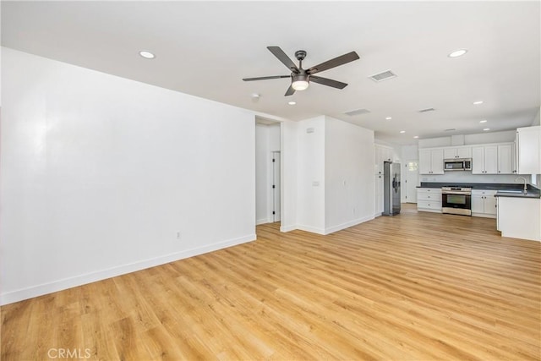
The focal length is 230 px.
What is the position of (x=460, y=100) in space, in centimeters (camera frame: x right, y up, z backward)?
(364, 154, -439)

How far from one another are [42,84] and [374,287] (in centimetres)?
489

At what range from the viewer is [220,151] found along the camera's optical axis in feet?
14.9

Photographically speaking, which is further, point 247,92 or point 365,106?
point 365,106

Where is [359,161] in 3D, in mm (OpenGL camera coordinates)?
(2620, 546, -6730)

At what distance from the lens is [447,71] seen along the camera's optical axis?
3180 millimetres

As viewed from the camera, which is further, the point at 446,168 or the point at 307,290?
the point at 446,168

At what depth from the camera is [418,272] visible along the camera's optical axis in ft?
11.1

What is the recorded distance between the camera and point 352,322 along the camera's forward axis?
2.27m

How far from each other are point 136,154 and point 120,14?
77.5 inches

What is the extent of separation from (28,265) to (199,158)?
261cm

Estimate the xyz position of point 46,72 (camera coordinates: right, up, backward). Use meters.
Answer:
(-2.81, 1.36, -2.87)

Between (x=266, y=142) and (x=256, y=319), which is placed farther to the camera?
(x=266, y=142)

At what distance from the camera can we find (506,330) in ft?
6.95

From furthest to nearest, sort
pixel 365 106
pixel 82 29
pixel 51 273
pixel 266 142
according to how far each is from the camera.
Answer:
pixel 266 142
pixel 365 106
pixel 51 273
pixel 82 29

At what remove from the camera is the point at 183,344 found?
6.53ft

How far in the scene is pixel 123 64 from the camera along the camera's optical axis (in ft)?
9.87

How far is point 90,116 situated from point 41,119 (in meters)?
0.49

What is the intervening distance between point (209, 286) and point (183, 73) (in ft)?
9.73

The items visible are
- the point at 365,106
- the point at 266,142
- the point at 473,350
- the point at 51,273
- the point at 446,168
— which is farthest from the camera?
the point at 446,168

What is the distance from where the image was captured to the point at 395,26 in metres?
2.21

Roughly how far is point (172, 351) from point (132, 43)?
10.1 ft

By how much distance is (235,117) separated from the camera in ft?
15.7
